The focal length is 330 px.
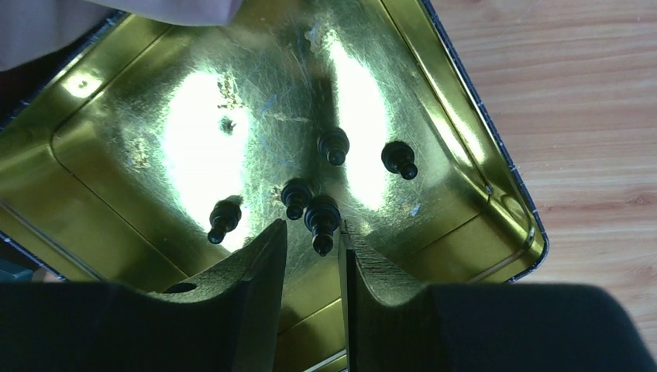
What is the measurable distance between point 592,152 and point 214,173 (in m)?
0.204

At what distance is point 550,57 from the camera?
0.160m

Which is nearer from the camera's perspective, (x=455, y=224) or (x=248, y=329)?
(x=248, y=329)

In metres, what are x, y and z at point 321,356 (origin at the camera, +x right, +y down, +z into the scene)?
(-0.002, 0.095, 0.184)

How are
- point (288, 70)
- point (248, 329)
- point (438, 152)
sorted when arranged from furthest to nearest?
point (438, 152)
point (288, 70)
point (248, 329)

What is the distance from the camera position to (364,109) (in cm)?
16.2

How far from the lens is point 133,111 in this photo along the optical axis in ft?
0.513

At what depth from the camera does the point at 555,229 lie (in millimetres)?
200

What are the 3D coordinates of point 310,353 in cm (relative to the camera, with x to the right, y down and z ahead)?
(-0.9, 9.7, 18.9)

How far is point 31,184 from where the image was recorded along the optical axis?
0.470 ft

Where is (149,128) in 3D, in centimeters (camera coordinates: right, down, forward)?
(-8.5, -2.7, 16.0)

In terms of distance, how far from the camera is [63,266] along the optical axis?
0.135 meters

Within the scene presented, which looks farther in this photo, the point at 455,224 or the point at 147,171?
the point at 455,224

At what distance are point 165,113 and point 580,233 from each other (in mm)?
245

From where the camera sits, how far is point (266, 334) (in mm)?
98

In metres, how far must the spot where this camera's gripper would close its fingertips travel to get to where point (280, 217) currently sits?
0.039

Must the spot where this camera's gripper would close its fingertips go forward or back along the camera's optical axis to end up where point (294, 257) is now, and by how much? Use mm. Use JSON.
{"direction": "forward", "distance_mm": 46}

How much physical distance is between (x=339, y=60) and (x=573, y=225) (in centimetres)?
17.2

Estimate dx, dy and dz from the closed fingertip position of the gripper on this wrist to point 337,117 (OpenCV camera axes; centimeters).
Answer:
(1.2, -5.2, 1.4)

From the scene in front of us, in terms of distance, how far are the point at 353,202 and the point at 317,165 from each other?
0.030m

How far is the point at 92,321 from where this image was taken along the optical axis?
3.2 cm

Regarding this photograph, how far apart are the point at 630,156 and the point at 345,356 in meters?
0.191

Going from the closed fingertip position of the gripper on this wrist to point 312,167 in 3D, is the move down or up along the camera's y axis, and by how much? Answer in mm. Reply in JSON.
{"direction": "up", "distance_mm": 28}

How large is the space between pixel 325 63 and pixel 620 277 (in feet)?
0.774

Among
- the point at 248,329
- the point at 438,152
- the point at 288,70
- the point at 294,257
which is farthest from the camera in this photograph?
the point at 294,257

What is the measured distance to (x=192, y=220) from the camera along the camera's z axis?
0.597 feet

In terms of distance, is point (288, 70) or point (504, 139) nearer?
point (288, 70)
